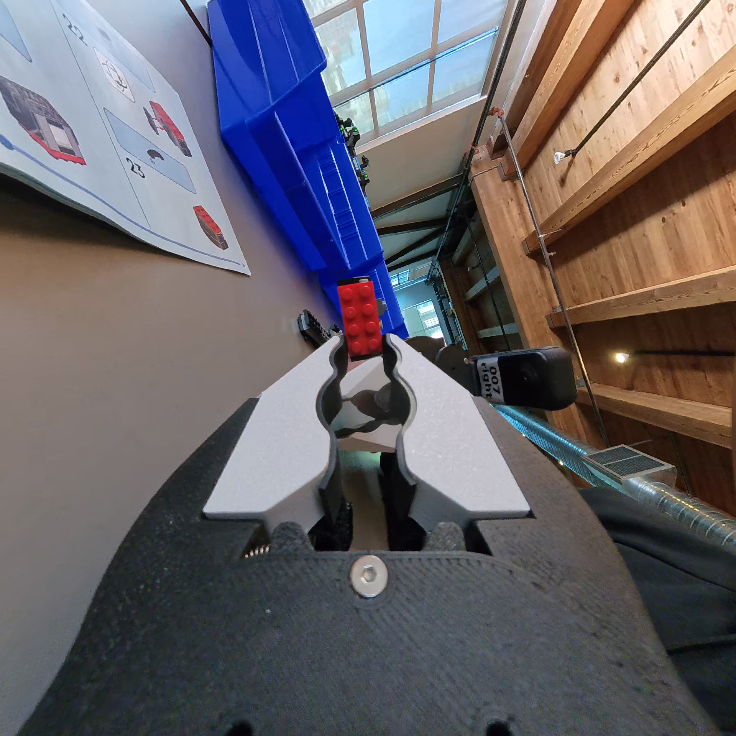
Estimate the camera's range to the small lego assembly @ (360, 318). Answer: approximately 14.0 centimetres
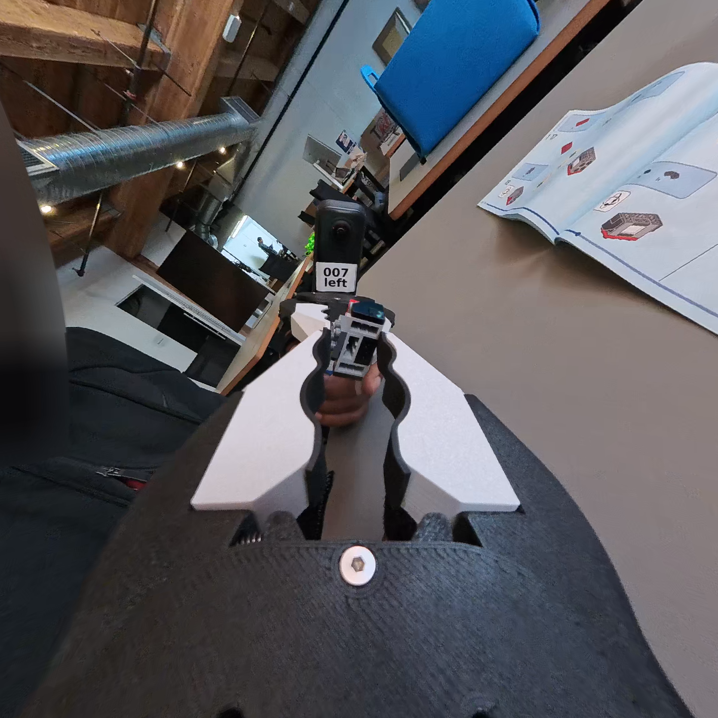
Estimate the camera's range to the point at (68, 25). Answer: approximately 249.0 centimetres
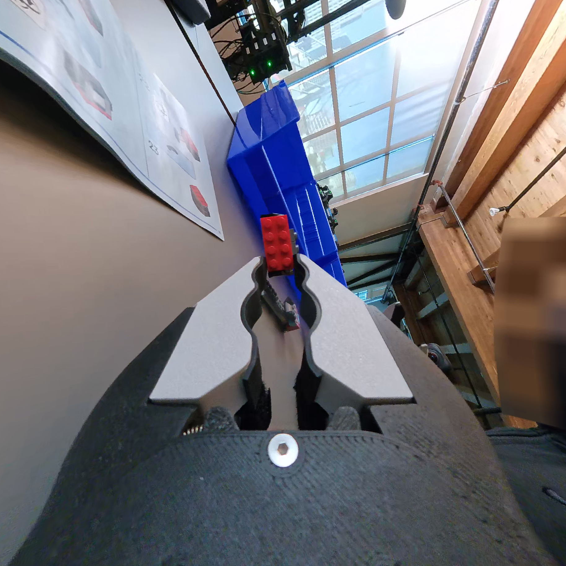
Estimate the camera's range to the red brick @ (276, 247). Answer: approximately 14.5 centimetres
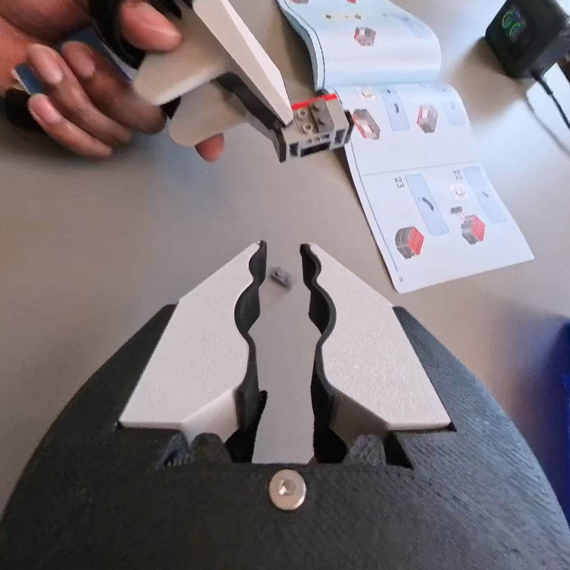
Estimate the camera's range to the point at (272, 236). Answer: approximately 21.8 centimetres
